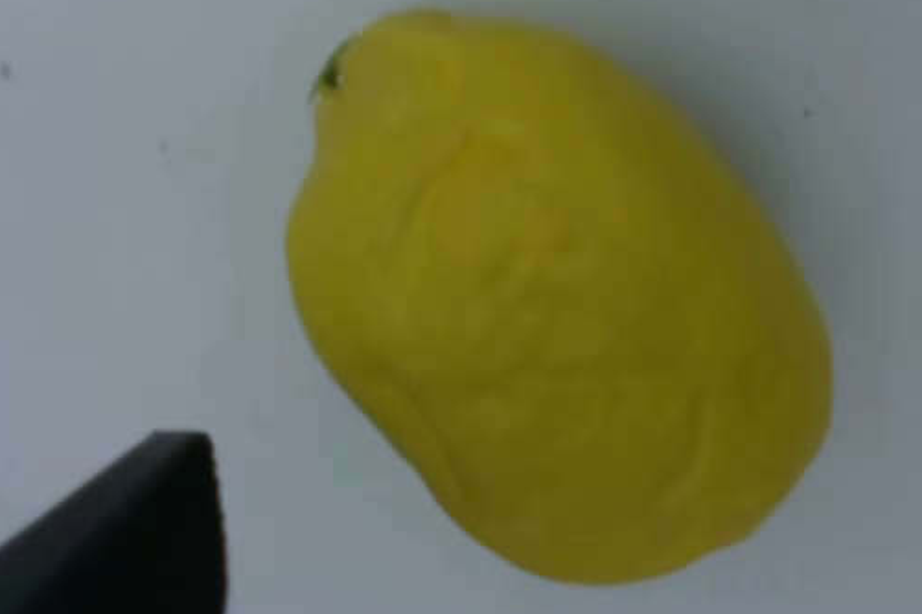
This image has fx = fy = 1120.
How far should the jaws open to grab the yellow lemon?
~65 mm.

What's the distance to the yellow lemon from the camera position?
~144 mm.

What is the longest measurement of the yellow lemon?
~94 mm.

